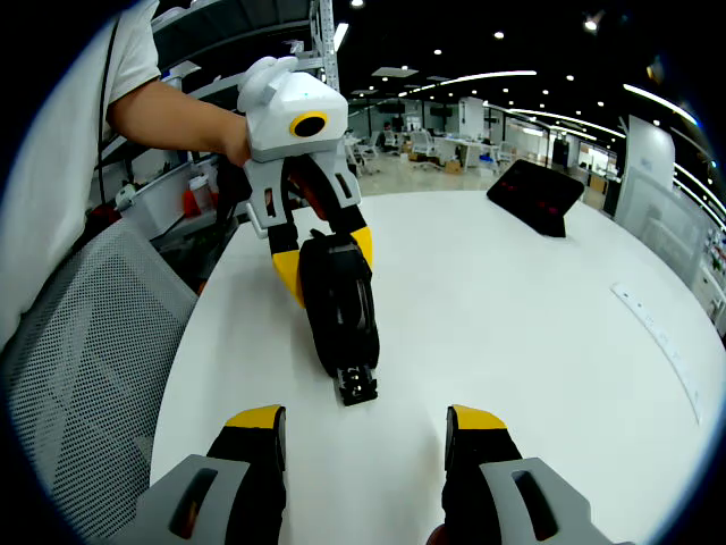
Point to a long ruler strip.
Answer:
(658,334)

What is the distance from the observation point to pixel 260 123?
12.6 centimetres

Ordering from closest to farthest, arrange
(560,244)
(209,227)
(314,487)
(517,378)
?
1. (314,487)
2. (517,378)
3. (560,244)
4. (209,227)

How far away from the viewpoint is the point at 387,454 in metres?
0.12

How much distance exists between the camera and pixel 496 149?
356.4 cm

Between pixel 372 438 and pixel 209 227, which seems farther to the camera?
pixel 209 227

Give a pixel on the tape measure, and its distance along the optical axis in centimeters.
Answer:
[339, 305], 14.7 centimeters

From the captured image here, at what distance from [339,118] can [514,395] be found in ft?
0.80

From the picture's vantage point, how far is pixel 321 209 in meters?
0.21

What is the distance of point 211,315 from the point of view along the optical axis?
0.23 m

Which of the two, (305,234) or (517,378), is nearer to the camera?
(517,378)

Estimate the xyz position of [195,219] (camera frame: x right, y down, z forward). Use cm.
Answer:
(-75.4, -30.5, 83.7)

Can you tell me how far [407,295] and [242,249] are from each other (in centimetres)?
28.4

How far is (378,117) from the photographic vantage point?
4.38 metres

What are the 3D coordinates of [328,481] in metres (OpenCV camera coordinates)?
(-0.023, 0.116, 0.109)

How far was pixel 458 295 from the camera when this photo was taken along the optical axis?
238 mm

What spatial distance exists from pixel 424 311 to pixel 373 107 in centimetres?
574.4

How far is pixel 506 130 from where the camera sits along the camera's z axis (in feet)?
12.60

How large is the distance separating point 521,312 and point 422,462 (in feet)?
0.58
